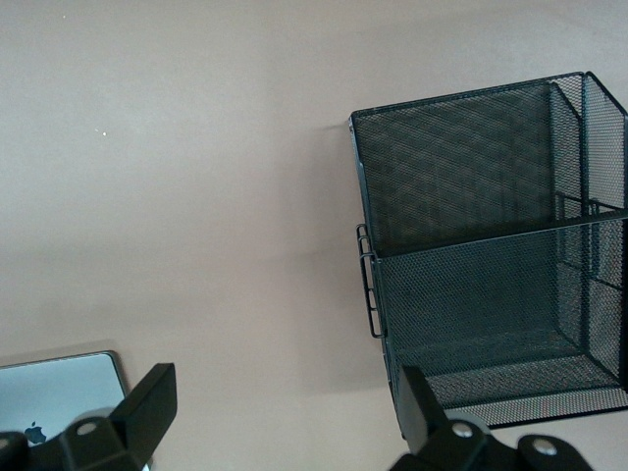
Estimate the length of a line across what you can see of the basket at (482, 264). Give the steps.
Actual size ~ 37.0 cm
Opposite edges: (476, 91), (534, 422)
Apparent size = sqrt((534 - 476)**2 + (422 - 91)**2) = 336 px
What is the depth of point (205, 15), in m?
0.44
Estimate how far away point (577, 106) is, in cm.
40.3
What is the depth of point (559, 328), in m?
0.51
